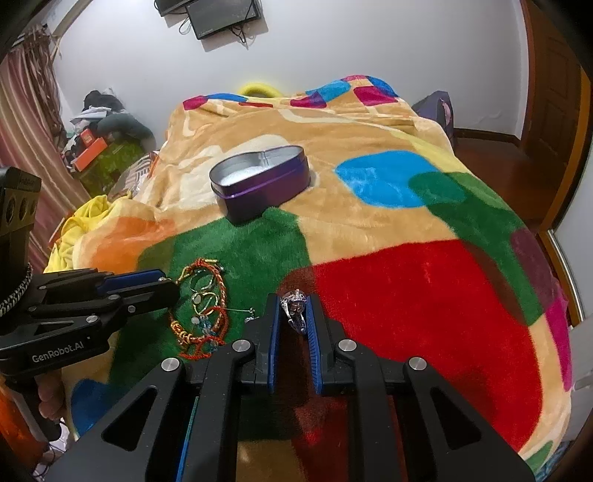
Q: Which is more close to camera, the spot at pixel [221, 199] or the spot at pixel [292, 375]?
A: the spot at pixel [292, 375]
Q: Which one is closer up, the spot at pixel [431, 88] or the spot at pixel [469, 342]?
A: the spot at pixel [469, 342]
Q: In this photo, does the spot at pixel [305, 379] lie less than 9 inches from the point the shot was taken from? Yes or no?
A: yes
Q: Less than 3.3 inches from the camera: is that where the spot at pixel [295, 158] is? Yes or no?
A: no
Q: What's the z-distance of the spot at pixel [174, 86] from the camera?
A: 44.9 inches
